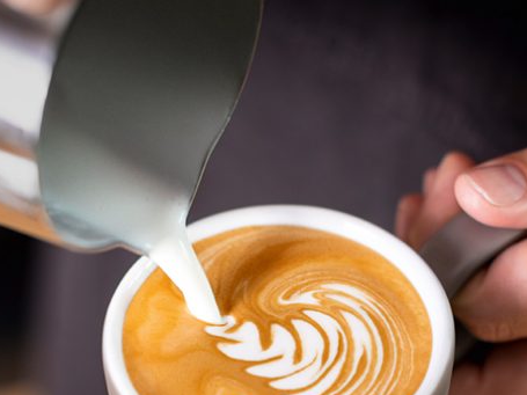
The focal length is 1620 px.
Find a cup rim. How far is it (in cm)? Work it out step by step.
Location: (285, 219)
Endpoints: (104, 372), (445, 302)
Apparent size = sqrt((445 - 104)^2 + (372 - 302)^2) = 348 px
Real size: about 8.8 cm
Depth = focal length * real size / apparent size = 1620 * 8.8 / 348 = 41.0 cm
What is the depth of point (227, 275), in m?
0.43
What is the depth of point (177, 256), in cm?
39.7
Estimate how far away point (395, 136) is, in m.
0.51
